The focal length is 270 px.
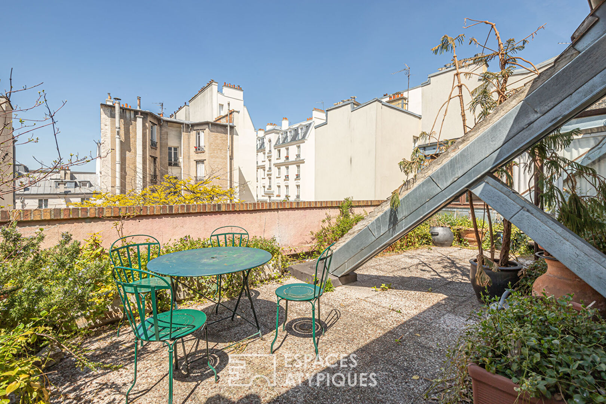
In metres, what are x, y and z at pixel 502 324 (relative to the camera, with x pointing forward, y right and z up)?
(1.79, 1.31, -0.80)

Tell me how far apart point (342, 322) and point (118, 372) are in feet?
7.96

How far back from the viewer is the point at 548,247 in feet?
8.35

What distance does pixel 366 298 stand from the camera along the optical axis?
4.29 metres

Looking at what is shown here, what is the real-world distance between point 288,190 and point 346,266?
2451 centimetres

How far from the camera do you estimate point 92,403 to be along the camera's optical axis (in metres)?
2.13

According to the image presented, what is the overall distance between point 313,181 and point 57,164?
25.1m

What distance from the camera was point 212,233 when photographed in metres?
5.18

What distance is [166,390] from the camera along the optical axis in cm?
230

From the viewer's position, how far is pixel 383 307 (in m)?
3.96

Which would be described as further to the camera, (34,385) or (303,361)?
(303,361)

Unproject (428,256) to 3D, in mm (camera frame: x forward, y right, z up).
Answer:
(7121, 3285, -1411)

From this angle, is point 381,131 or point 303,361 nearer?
point 303,361

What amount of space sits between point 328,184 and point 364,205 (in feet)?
30.9

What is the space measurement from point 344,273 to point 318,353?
1926 mm

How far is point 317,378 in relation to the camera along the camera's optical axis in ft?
7.94

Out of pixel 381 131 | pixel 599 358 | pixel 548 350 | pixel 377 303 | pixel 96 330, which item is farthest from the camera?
pixel 381 131

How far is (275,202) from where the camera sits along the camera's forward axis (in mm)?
6500

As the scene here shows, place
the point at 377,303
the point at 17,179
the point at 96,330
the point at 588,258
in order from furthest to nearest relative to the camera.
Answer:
1. the point at 377,303
2. the point at 96,330
3. the point at 588,258
4. the point at 17,179

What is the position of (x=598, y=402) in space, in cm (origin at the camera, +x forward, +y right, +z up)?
(126, 137, -93)

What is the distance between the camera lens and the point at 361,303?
4105mm

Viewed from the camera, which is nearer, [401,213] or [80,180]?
[401,213]

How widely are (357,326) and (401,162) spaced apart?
7.60ft
